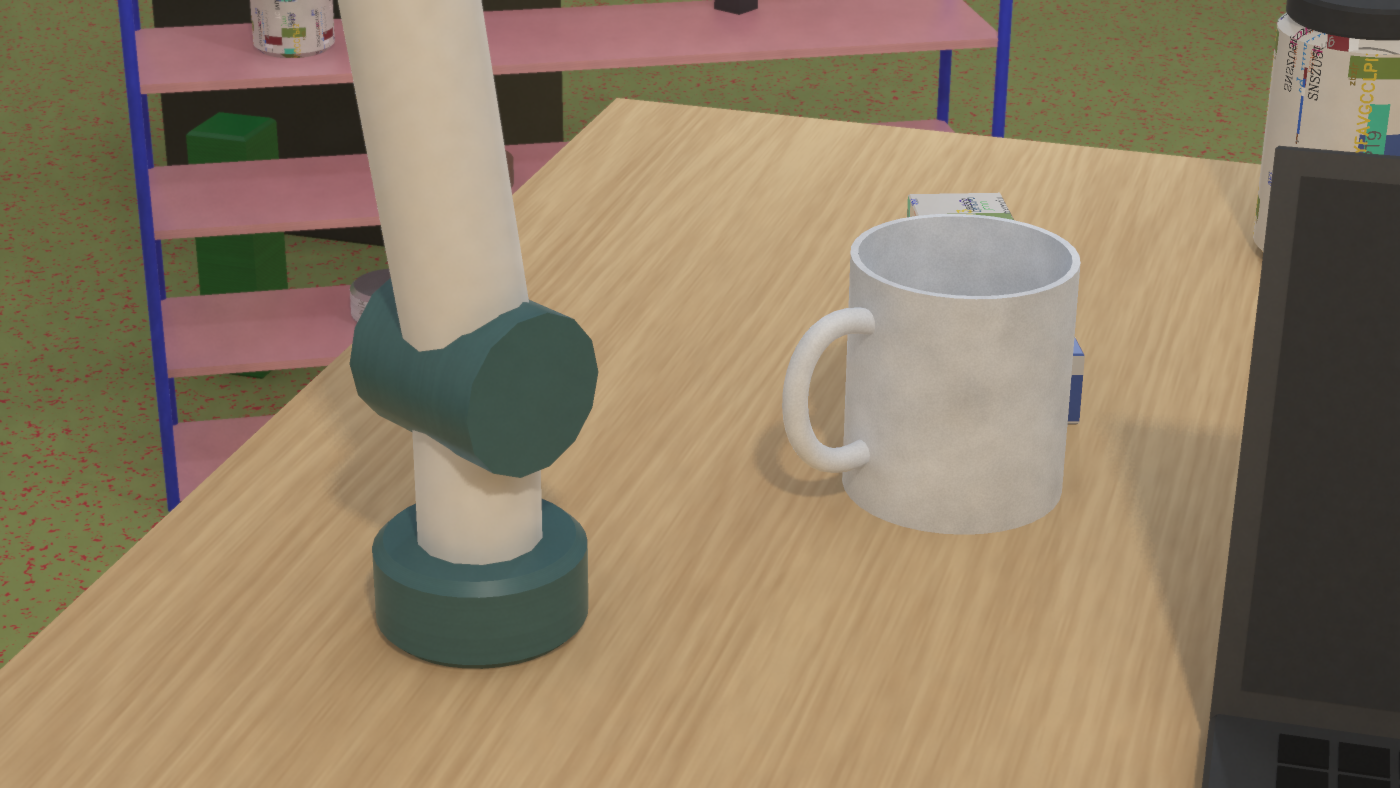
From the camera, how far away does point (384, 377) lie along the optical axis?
0.816 m

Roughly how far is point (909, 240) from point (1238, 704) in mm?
257

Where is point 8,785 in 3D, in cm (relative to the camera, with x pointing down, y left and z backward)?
(12.6, 22.3, -77.3)

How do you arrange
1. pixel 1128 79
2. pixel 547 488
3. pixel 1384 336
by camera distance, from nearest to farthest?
pixel 1384 336 → pixel 547 488 → pixel 1128 79

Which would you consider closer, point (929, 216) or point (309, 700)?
point (309, 700)

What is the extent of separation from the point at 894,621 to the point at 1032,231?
0.594ft

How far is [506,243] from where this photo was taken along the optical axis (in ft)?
2.593

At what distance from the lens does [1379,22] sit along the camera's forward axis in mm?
1111

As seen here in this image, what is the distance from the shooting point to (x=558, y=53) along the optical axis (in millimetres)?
2220

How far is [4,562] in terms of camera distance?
2210 mm

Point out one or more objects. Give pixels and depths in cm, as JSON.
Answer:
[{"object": "mug", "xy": [948, 373], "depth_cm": 90.3}]

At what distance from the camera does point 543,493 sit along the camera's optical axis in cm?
96.0

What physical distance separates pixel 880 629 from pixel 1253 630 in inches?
5.53

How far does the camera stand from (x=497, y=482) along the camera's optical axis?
82.4 cm

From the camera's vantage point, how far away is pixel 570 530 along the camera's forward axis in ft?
2.816

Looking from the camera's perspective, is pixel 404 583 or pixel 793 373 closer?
pixel 404 583

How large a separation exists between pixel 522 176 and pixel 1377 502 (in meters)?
1.617

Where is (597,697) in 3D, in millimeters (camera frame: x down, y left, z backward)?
(104, 35, -823)
